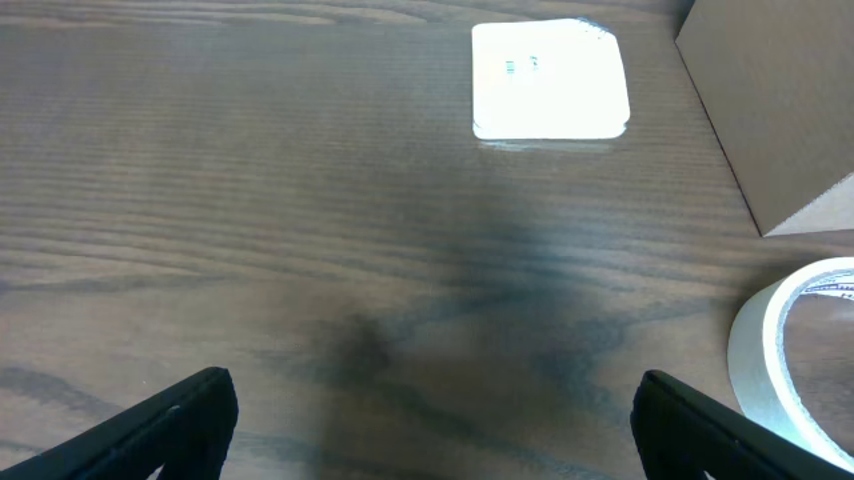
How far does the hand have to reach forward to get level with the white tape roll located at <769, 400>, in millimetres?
Ignoring sideways offset, the white tape roll located at <769, 400> is ahead of the fingertips along the gripper's axis by 44 millimetres.
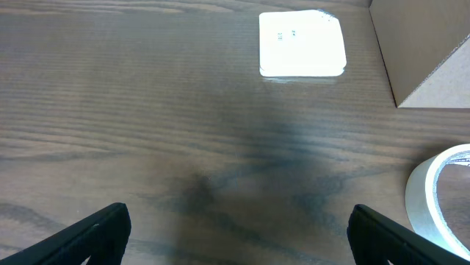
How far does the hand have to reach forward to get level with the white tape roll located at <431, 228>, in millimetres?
Ignoring sideways offset, the white tape roll located at <431, 228> is ahead of the fingertips along the gripper's axis by 36 millimetres.
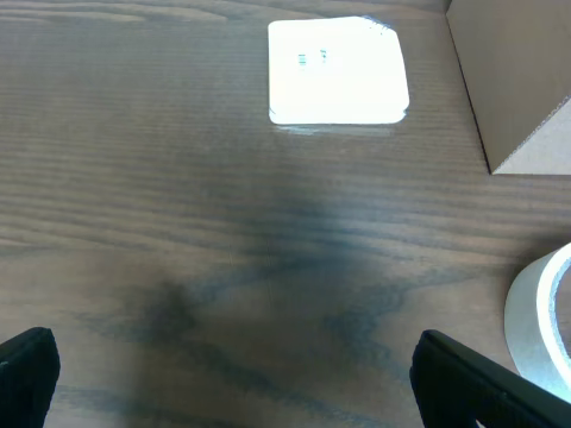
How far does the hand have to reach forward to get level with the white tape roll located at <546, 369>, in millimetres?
Ignoring sideways offset, the white tape roll located at <546, 369> is ahead of the fingertips along the gripper's axis by 37 millimetres.
